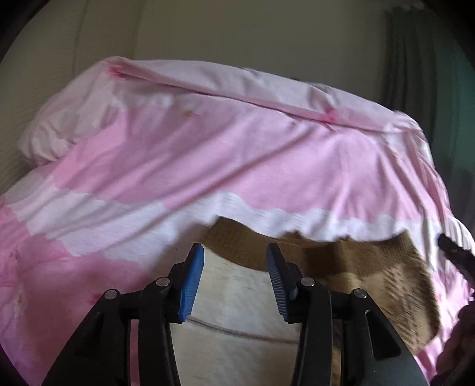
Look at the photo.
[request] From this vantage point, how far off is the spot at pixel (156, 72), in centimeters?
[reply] About 33.8cm.
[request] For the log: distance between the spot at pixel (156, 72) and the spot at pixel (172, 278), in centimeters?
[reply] They're about 46.7cm apart.
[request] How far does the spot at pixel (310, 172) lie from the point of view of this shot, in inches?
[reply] Roughly 12.6in.
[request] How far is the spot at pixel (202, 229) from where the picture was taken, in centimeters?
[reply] Roughly 24.4cm from the viewpoint.
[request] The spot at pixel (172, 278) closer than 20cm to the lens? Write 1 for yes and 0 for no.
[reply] 1
